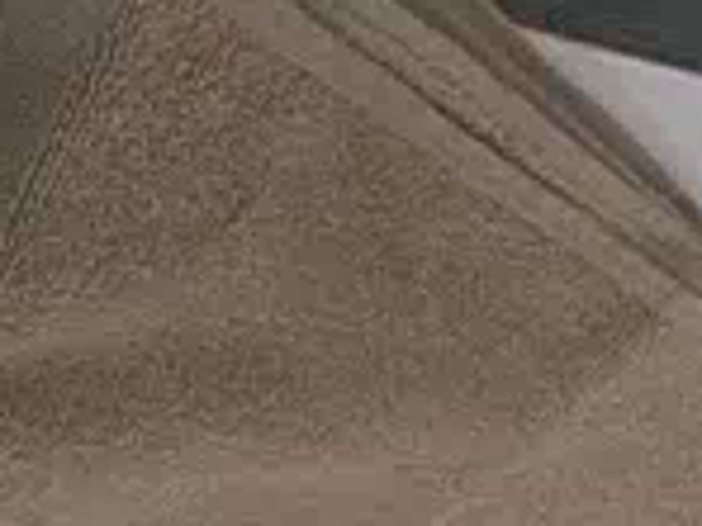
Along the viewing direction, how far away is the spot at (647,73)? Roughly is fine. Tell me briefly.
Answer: Somewhere near 11 inches.
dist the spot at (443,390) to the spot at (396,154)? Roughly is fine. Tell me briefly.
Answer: approx 3 inches
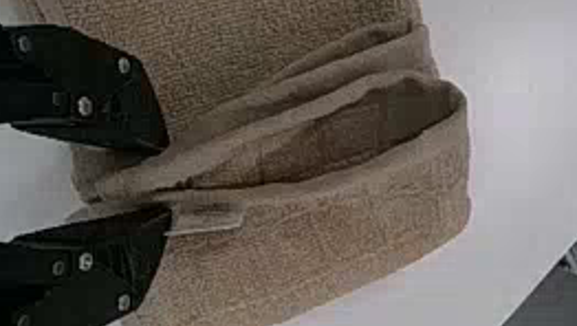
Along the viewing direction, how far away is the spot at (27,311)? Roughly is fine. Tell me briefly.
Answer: Somewhere near 5 inches.
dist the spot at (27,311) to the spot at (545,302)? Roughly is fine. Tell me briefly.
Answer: approx 72 inches
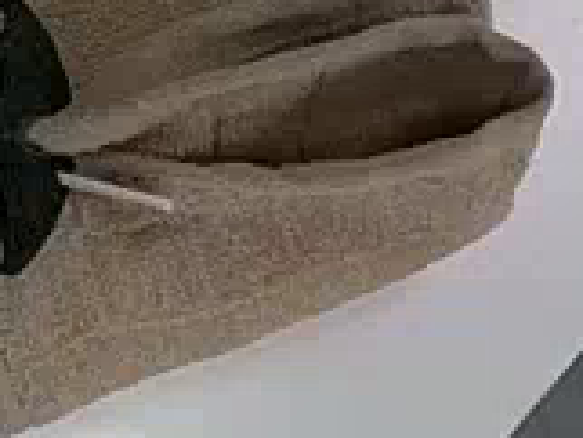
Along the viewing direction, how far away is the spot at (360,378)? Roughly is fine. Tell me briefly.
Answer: Somewhere near 13 inches.
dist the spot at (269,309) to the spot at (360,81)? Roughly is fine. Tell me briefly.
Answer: approx 3 inches
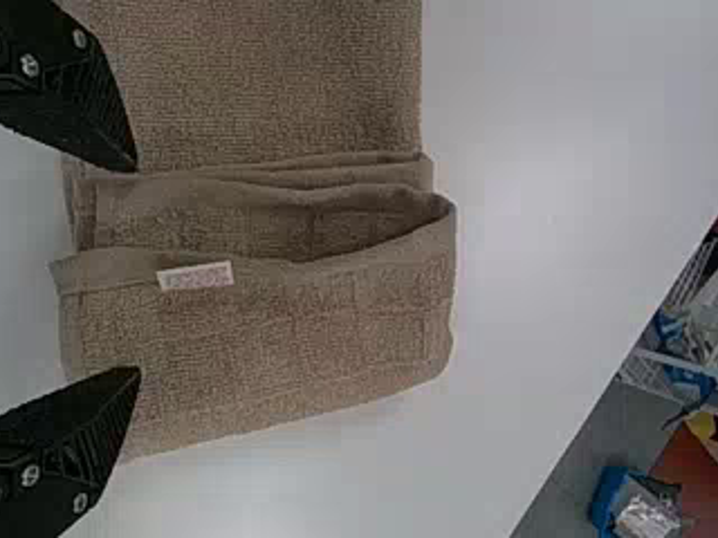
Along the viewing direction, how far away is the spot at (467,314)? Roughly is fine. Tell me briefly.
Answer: Somewhere near 12 inches.
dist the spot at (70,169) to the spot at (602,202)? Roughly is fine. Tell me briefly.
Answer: approx 13 inches
